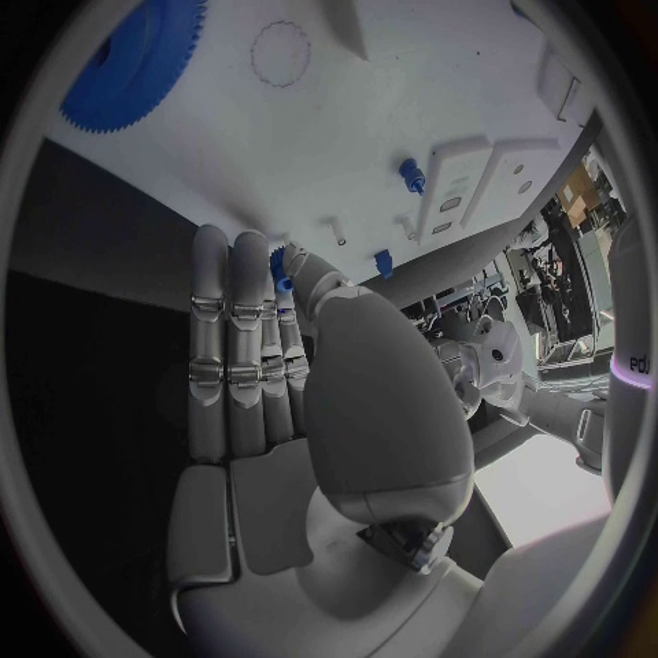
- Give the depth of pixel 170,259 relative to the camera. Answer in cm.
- About 11.2 cm.
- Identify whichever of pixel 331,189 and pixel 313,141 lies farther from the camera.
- Pixel 331,189.
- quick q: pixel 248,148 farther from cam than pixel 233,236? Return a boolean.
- False
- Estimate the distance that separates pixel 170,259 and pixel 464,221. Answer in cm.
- About 30.6 cm.
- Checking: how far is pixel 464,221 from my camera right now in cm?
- About 17.3 cm.
